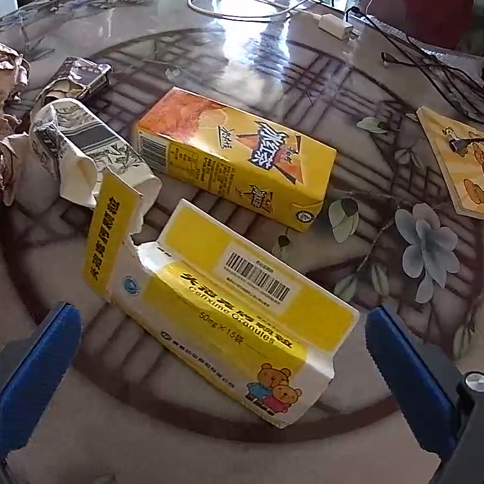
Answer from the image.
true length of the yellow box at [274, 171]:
5.2 inches.
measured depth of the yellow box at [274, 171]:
8.5 inches.
